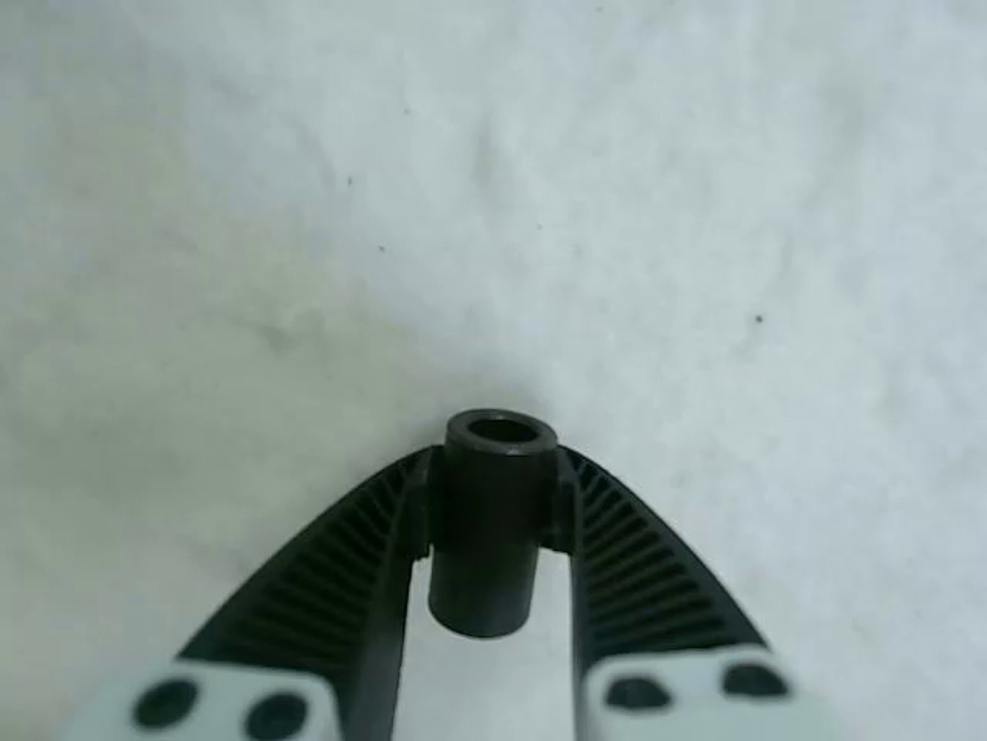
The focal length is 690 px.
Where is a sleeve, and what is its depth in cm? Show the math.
Position in the image: (491, 558)
Edges: (494, 638), (517, 414)
Apparent span = √((517 - 494)² + (638 - 414)²) = 225 px
True span ≈ 3.9 cm
Depth = focal length × true span / apparent span = 690 × 3.9 / 225 = 12.0 cm
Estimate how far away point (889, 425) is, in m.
0.129
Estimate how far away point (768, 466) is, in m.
0.131
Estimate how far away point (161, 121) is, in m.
0.111
